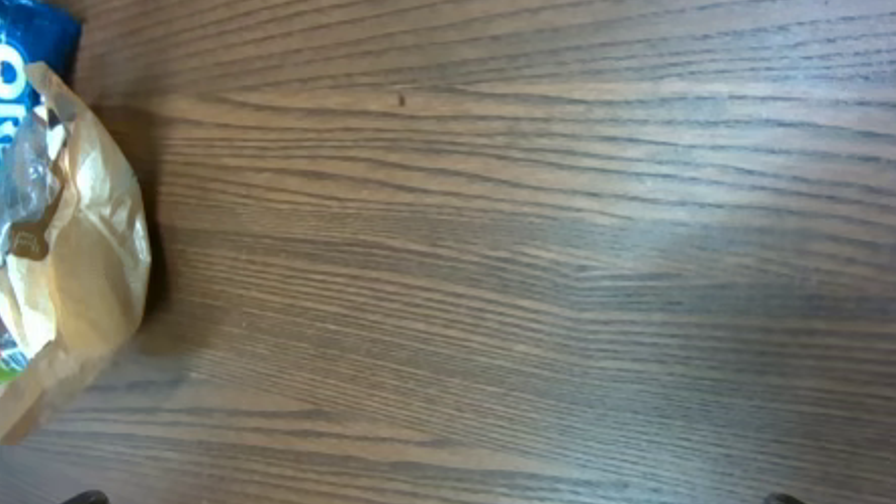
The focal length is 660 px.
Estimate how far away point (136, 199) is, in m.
0.376
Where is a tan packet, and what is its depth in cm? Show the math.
Location: (65, 292)
Endpoints: (43, 422), (94, 116)
Size in pixels = sqrt((94 - 43)^2 + (422 - 116)^2) = 310 px
Real size ≈ 15.8 cm
Distance from the camera = focal length * real size / size in pixels = 660 * 15.8 / 310 = 33.6 cm
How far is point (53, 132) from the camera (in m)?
0.328
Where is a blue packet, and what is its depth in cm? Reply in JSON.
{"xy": [25, 31], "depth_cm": 37.0}
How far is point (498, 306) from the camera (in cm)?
29.4
